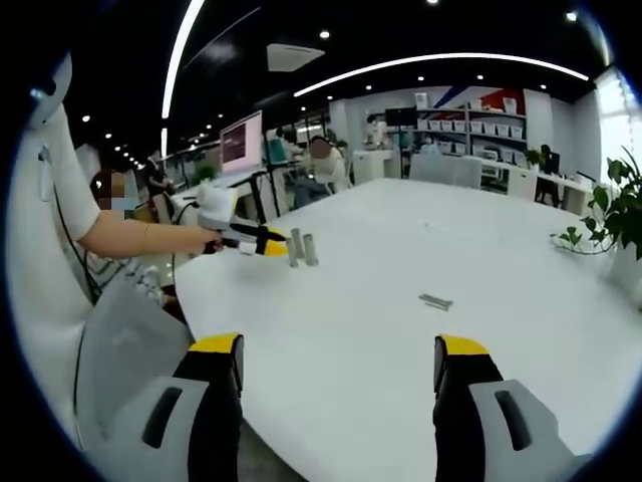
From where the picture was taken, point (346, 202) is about 83 cm away.
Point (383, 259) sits 43 cm from the camera.
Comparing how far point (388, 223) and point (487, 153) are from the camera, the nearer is point (388, 223).
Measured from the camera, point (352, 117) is 531 cm away.
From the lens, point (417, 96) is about 405 cm away.
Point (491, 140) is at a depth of 333 cm.
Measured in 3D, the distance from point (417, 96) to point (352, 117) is 199 cm.
